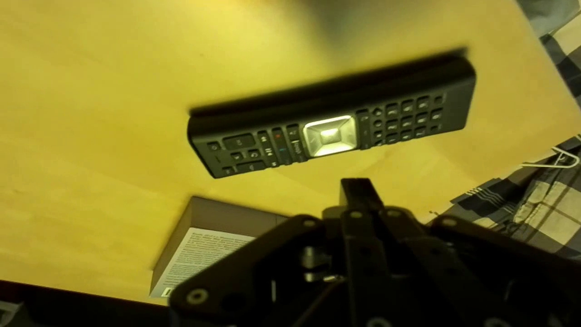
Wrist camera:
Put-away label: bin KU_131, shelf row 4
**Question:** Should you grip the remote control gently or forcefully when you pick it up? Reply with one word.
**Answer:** Gently

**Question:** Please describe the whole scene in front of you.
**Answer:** I see a light wooden surface with a black remote control lying on it and a box with a white printed label close to the edge. Plaid fabric and a white cable are visible to the right, beyond the surface. My dark gripper reaches in from the bottom of the view.

**Question:** Please report the distance between the lens and the remote @ [330, 131]. (in inches)
**Answer:** Roughly 8.8 inches from the viewpoint.

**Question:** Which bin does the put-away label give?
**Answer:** The label gives bin KU_131.

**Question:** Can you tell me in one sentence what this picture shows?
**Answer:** A black remote control lies on a pale wooden surface, with a box that has a printed white label nearby and part of a dark gripper in front.

